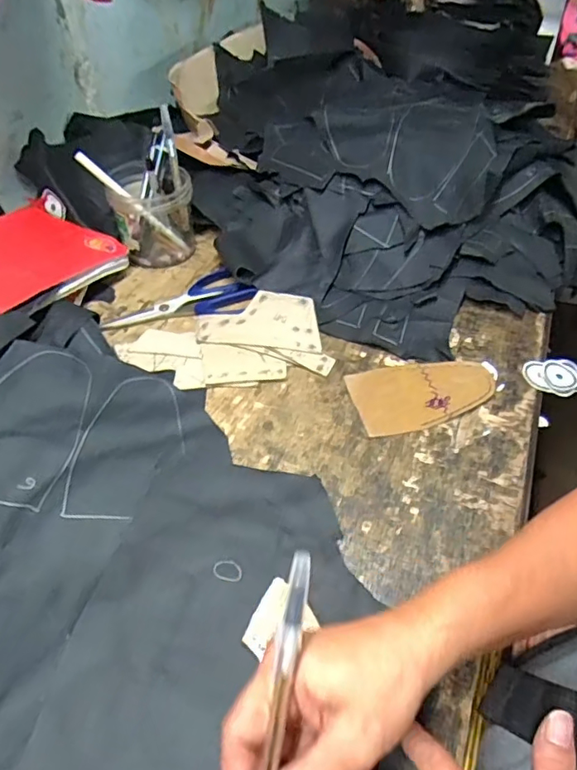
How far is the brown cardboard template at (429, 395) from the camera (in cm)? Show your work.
Opposite edges: (354, 407), (496, 378)
Real span ≈ 13.8 cm
Apparent span = √((496 − 354)² + (407 − 378)²) = 145 px
Focal length ≈ 540 px
Distance = focal length × real span / apparent span = 540 × 13.8 / 145 = 51.4 cm
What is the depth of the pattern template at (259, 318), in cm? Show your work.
Opposite edges: (198, 323), (320, 335)
Real span ≈ 12.8 cm
Apparent span = √((320 − 198)² + (335 − 323)²) = 123 px
Distance = focal length × real span / apparent span = 540 × 12.8 / 123 = 56.2 cm
